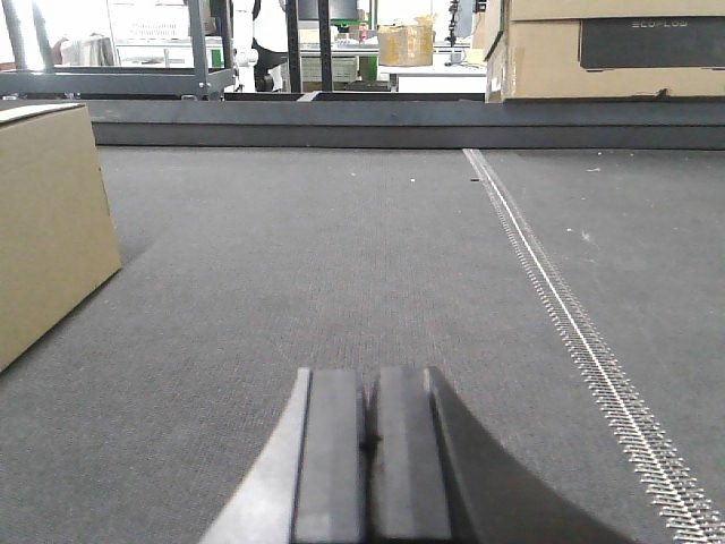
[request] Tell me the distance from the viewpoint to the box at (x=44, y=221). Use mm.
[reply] 418 millimeters
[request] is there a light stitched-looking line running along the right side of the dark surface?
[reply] Yes, a pale seam-like line runs down the right side.
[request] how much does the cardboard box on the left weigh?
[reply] Can't tell from a photo.
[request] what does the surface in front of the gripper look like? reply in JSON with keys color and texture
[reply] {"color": "dark grey", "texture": "matte, fabric-like"}
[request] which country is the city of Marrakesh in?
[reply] Marrakesh is in Morocco.
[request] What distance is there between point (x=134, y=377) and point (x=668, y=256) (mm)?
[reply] 488 millimeters
